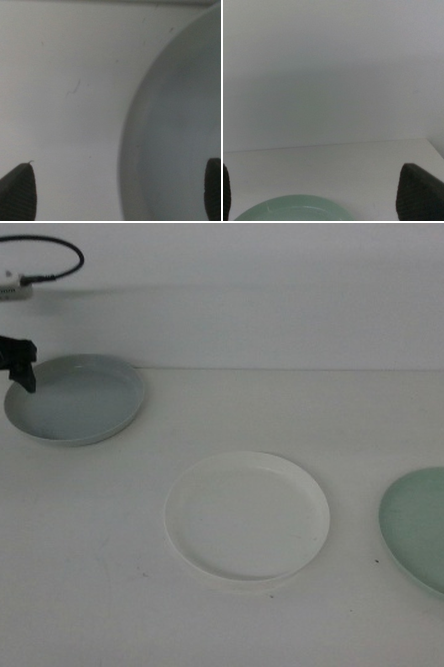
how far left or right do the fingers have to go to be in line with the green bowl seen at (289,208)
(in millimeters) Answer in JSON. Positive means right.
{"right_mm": -20}
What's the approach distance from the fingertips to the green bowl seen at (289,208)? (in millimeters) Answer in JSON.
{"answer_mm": 261}
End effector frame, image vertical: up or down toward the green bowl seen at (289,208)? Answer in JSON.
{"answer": "down"}
